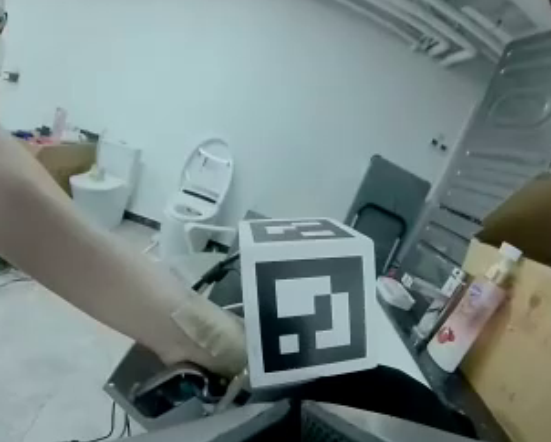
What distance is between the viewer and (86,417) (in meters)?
0.781

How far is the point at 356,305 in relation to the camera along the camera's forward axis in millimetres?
117

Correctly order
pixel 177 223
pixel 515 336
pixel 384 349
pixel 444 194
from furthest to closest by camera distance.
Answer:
pixel 177 223
pixel 444 194
pixel 384 349
pixel 515 336

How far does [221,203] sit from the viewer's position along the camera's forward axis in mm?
2228

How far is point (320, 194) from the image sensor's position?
7.877ft

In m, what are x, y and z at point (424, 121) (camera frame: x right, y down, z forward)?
(1.340, -0.958, 2.320)

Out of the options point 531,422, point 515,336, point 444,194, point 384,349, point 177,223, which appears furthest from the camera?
point 177,223

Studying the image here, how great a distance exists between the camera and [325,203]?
2.417 m

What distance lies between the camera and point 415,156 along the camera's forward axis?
2.368m

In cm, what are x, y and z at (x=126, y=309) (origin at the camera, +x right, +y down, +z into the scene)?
(-9.1, 5.1, 15.2)

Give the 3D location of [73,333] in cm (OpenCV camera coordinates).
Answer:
(-100.3, 50.8, 112.8)

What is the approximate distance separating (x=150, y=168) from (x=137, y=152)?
0.611 feet

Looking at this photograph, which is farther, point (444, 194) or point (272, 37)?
point (272, 37)

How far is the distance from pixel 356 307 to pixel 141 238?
2361 millimetres

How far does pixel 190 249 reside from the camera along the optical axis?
179.6 cm

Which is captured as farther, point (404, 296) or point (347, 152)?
point (347, 152)

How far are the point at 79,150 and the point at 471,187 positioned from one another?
2.540 meters

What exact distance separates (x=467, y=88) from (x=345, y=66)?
1245 mm

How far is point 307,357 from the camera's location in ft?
0.362

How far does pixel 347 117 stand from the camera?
2300 millimetres

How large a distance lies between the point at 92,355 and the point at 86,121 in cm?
208.3

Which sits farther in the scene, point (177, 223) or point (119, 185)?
point (119, 185)

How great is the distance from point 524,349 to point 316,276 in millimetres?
446
